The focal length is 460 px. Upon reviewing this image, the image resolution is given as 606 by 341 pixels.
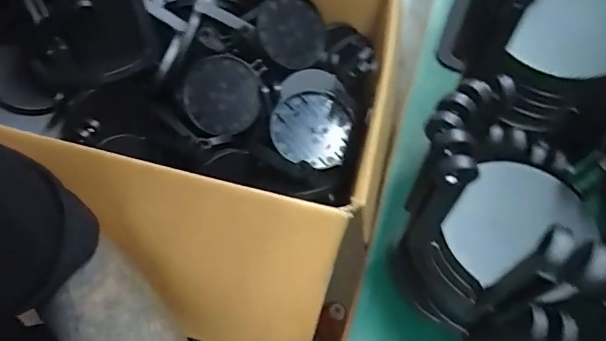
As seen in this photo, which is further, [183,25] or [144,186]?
[183,25]

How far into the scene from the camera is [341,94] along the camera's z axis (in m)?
0.583

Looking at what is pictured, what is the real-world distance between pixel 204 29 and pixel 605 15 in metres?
0.425

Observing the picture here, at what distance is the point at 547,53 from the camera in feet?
1.396

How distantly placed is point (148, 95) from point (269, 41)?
176 mm

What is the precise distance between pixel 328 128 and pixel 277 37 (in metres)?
0.160

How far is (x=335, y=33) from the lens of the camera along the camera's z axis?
651 millimetres

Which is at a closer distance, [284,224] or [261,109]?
[284,224]

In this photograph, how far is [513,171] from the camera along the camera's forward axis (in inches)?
13.28

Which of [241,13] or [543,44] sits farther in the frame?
[241,13]

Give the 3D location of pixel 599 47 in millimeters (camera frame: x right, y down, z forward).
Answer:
(252, -104, 418)

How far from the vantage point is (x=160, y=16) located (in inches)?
22.57

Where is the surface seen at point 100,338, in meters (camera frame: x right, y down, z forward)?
(-0.151, 0.125, 0.330)

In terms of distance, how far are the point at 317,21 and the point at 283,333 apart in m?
0.416

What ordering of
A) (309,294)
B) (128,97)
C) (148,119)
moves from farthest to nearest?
1. (128,97)
2. (148,119)
3. (309,294)

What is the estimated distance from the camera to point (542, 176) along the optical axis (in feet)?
1.096

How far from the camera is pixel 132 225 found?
0.395 m

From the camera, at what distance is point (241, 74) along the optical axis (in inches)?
23.68

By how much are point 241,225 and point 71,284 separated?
14.3 centimetres

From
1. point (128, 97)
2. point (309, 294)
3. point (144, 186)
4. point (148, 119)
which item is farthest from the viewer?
point (128, 97)

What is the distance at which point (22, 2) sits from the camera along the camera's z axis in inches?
20.08

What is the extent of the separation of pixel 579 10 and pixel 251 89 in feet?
1.173

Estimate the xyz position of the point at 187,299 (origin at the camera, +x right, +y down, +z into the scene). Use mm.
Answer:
(-111, 124, 431)
